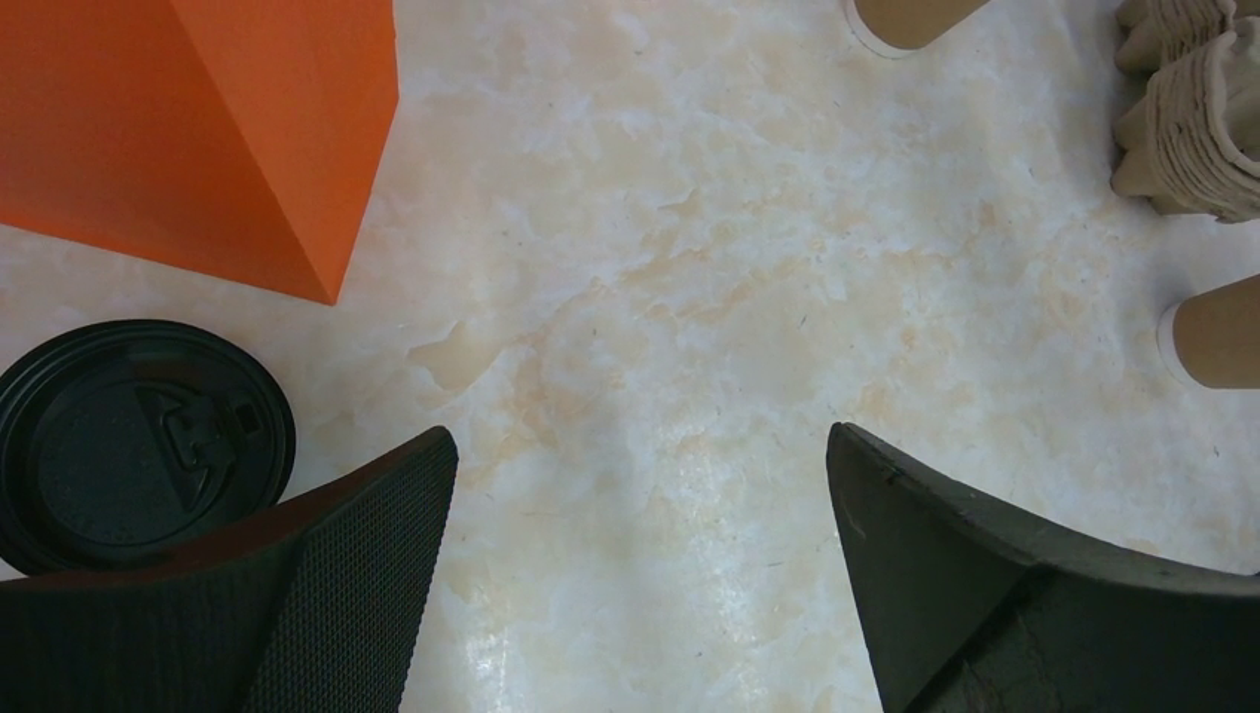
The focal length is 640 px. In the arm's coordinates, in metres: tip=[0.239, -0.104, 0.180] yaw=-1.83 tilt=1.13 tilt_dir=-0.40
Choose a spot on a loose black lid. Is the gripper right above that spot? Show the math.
Loose black lid: pixel (141, 440)
Going straight down, the gripper lands at: (536, 476)
Offset right in the image ≈ -0.148 m
Offset up in the image ≈ 0.008 m
Image right, in the arm's axes = (cos(yaw), sin(yaw)) = (cos(-1.83), sin(-1.83)) = (-0.256, -0.967)
Image up, in the arm's axes = (-sin(yaw), cos(yaw)) = (0.967, -0.256)
Move = offset right * image right + offset up * image up = -0.148 * (-0.256, -0.967) + 0.008 * (0.967, -0.256) = (0.046, 0.141) m
Target = tip + move = (0.239, -0.104) + (0.046, 0.141) = (0.285, 0.037) m
Distance to move = sqrt(0.046^2 + 0.141^2) = 0.148 m
Lined up (within 0.02 m)? 0.148 >= 0.02, so no
